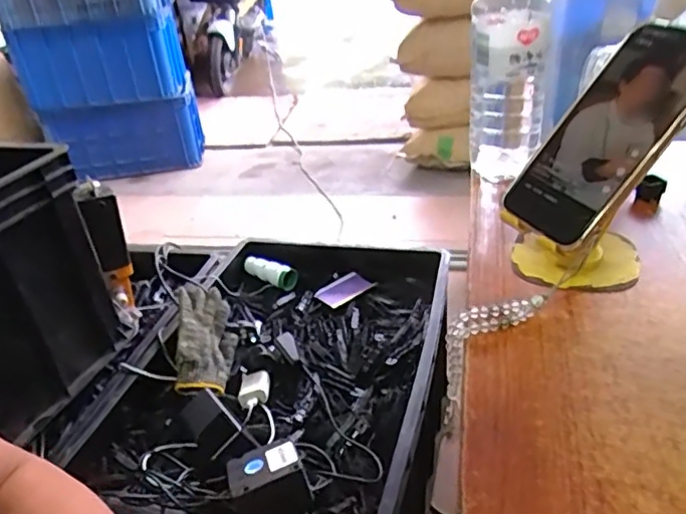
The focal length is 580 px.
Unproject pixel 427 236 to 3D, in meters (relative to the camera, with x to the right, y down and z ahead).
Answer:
(0.246, -0.060, 1.680)

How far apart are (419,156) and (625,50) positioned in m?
1.677

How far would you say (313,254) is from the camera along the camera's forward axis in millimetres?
1082

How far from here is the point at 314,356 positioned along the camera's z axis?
0.902 meters

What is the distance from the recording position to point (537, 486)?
0.937ft

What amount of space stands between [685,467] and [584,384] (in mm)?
66

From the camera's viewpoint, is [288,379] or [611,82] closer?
[611,82]

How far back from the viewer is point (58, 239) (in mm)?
743

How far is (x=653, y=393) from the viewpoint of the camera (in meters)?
0.330

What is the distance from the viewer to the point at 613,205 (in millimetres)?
381

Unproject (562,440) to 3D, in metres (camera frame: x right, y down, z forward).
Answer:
(0.117, 0.098, 0.307)

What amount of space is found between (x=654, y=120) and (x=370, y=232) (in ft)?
4.759

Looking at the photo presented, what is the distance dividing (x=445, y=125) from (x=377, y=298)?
1122 mm

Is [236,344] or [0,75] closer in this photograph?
[236,344]

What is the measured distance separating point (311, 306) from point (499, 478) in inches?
28.90

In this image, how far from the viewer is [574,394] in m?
0.333

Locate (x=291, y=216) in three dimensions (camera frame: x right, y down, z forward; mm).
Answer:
(-178, -141, 2005)

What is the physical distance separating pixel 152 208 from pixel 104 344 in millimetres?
1397

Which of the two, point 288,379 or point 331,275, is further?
point 331,275

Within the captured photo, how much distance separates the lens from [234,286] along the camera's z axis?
1082 millimetres

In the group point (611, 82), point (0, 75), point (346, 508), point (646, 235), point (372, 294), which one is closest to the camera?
point (611, 82)

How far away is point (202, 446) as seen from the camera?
0.725 m

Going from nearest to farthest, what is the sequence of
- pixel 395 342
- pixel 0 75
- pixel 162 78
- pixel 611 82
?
pixel 611 82, pixel 395 342, pixel 162 78, pixel 0 75
